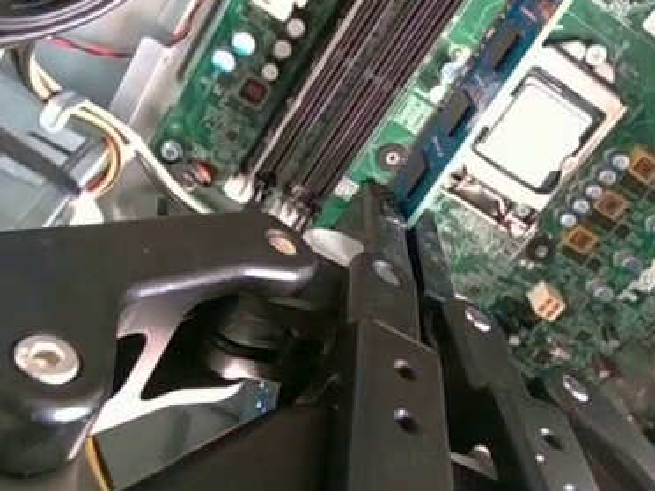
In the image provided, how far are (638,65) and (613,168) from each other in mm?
39

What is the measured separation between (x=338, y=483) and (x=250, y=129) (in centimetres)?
20.8

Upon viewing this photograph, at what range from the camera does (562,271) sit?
29.2 centimetres

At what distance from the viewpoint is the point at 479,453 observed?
9.8 cm

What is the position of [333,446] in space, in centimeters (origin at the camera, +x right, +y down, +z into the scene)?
(0.1, 2.4, 8.4)

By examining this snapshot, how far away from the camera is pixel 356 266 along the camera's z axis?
0.131 m

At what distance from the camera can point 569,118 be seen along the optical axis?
0.255 meters

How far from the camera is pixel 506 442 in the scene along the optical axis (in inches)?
3.64

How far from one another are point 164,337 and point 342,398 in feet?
0.093

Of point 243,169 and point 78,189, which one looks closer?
point 78,189

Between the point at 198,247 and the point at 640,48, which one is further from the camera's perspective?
the point at 640,48

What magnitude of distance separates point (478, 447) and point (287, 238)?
48 mm

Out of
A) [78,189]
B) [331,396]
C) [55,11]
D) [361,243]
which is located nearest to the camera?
[331,396]

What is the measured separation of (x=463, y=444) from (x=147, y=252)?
0.180 feet

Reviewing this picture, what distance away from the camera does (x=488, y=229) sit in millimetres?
284

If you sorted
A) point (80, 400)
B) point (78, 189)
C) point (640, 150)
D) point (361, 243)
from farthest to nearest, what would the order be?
point (640, 150), point (78, 189), point (361, 243), point (80, 400)

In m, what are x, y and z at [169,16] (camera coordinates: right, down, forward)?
(-0.058, -0.084, 0.261)

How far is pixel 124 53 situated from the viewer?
26.8 cm

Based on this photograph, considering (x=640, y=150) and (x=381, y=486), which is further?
(x=640, y=150)

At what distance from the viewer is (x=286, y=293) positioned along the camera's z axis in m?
0.117

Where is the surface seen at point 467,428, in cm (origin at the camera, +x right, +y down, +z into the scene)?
(2.1, 2.8, 10.4)

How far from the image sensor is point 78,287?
0.283ft

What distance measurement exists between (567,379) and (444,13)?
0.159 m
